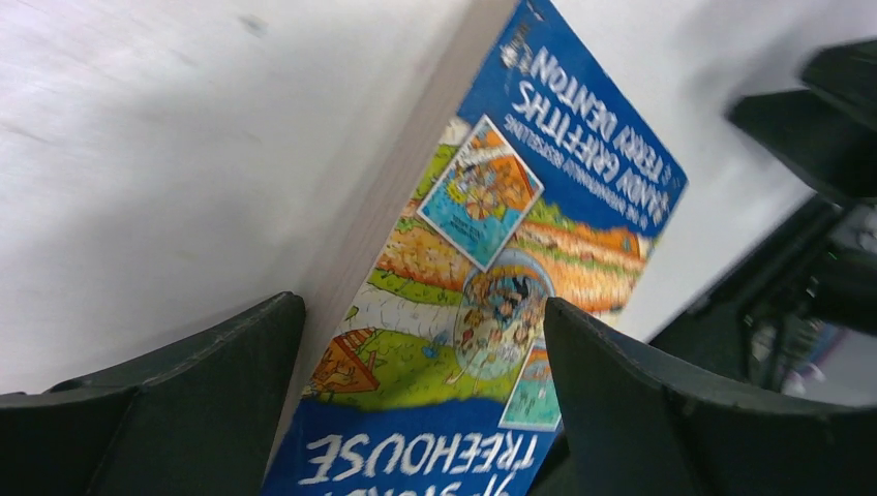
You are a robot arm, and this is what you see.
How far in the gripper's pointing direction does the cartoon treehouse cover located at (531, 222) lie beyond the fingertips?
3.1 cm
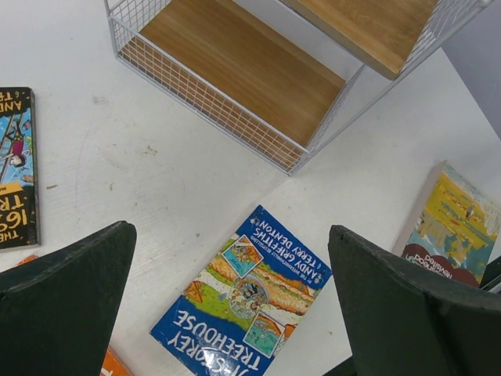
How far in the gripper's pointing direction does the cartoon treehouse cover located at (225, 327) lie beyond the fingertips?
4.2 cm
